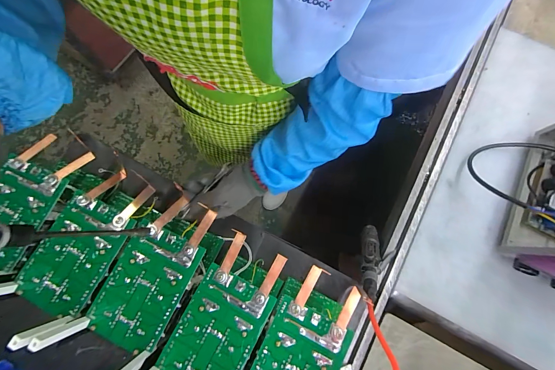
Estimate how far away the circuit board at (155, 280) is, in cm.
41.8
